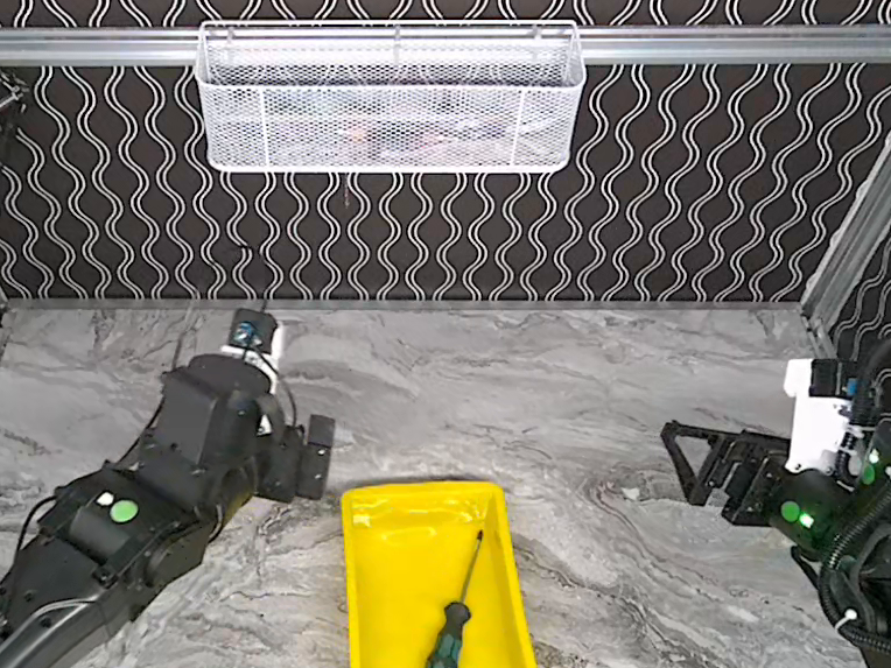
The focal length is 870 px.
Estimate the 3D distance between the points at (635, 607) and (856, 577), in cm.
37.8
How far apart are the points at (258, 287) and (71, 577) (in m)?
0.804
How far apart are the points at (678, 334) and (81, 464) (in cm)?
81.0
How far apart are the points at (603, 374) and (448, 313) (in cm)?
23.0
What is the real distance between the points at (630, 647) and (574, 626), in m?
0.060
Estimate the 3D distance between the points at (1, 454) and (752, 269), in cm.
104.0
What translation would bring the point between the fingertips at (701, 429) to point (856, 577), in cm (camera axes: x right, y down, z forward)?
3.0, 9.3, -18.9
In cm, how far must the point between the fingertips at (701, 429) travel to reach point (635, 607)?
26.4
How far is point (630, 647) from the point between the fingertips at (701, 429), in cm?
27.6
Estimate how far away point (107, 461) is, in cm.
58.8
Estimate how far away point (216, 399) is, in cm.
54.3
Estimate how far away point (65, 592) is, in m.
0.488
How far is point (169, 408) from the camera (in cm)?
55.1
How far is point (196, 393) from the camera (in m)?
0.540
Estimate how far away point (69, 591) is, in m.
0.488
